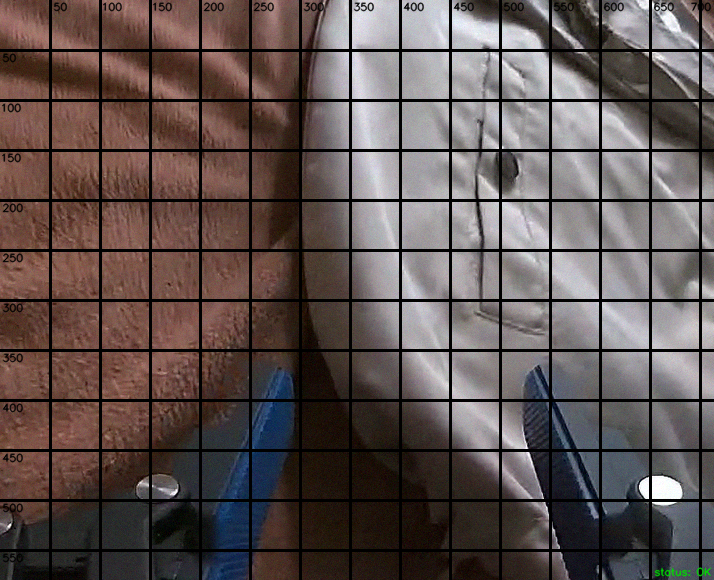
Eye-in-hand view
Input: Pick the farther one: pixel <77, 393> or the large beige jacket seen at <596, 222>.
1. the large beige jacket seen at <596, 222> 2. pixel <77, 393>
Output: 1
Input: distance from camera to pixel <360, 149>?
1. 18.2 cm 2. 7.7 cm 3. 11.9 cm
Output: 1
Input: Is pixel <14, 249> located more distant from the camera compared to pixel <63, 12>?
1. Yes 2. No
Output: 2
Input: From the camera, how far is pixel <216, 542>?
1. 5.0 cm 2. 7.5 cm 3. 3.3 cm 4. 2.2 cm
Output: 2
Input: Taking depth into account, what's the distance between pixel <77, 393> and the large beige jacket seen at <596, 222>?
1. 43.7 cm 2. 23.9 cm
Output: 2
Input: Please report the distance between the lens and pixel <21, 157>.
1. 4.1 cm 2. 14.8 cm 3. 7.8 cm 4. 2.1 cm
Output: 2
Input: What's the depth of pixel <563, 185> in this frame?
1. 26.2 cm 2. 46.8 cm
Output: 1
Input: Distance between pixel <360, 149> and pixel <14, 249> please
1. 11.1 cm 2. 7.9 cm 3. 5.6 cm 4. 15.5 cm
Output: 1
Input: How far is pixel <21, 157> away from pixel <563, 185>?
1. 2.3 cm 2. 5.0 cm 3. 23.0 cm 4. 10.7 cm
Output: 3
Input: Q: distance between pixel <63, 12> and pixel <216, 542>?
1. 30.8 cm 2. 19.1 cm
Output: 2
